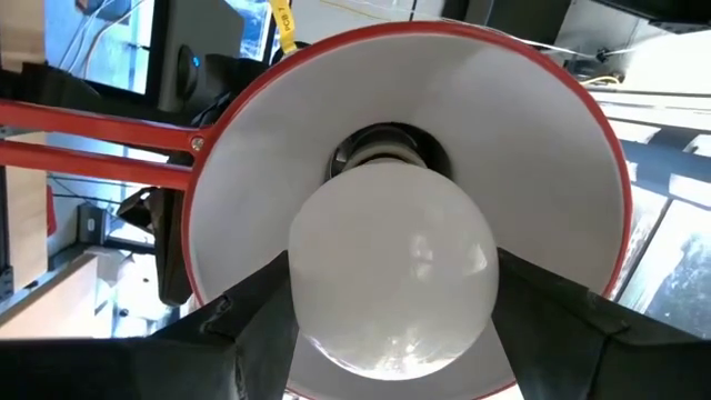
[request] Quick one: lateral offset from the jaws to the lightbulb near <391, 267>? Give it in centimetres. Count left as positive.
[reply] +0.4
[request] How far off is the lightbulb near <391, 267> from whoever took this picture? Give it in centimetres.
[reply] 8.6
